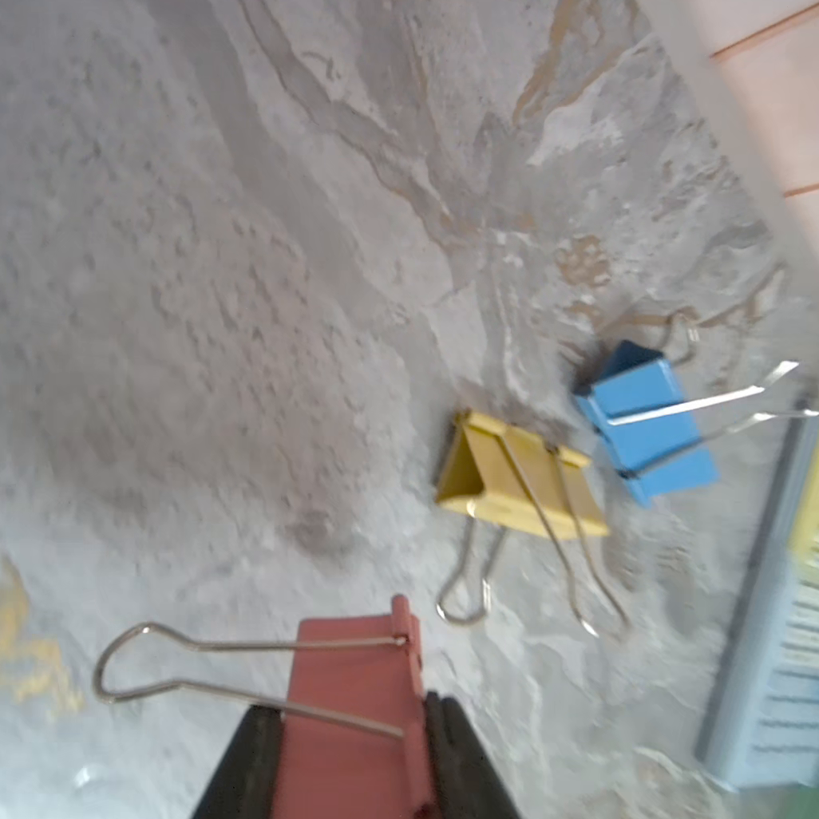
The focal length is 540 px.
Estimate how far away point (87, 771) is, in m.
0.121
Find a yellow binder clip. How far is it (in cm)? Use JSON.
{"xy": [510, 478], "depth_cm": 14.5}
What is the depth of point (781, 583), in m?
0.218
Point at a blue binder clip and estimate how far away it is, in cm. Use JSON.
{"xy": [638, 409], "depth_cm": 16.8}
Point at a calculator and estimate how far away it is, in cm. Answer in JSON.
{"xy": [781, 681], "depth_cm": 22.5}
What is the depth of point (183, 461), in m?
0.122
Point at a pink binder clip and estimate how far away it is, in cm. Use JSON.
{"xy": [356, 801], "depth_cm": 7.5}
